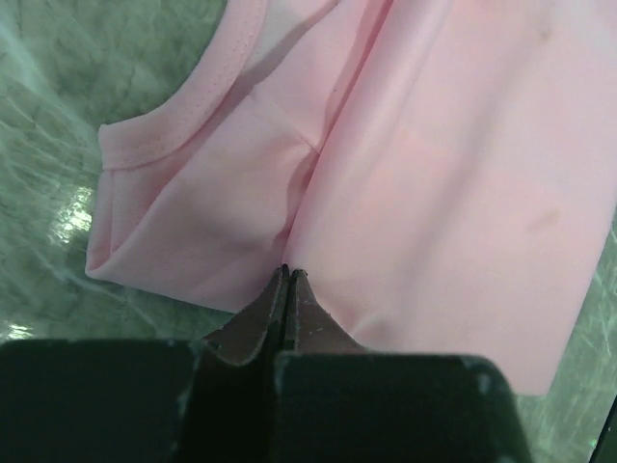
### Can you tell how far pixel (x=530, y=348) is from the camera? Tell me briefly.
It's about 8.0 in away.

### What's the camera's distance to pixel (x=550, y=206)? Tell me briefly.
7.5 in, roughly.

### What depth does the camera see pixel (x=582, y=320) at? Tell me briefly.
It's 10.1 in away.

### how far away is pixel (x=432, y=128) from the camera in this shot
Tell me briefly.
I'd estimate 6.3 in.

